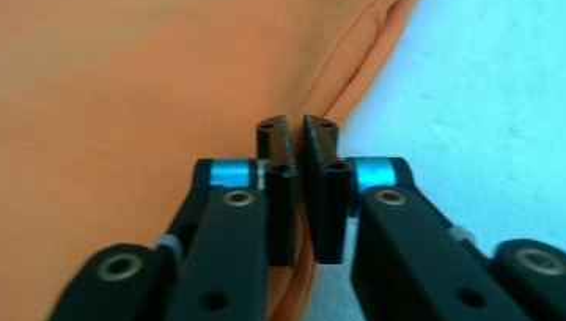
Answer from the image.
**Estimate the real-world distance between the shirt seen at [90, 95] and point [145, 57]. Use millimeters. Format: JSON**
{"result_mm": 28}

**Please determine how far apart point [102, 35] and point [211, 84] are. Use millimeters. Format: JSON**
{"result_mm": 65}

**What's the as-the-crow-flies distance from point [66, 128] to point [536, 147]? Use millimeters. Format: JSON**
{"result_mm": 168}

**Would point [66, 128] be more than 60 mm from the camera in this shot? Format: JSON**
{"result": true}

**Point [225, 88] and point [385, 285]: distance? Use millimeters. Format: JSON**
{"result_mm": 94}

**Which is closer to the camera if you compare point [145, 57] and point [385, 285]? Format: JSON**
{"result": "point [385, 285]"}

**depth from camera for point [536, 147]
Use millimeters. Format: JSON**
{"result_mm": 119}

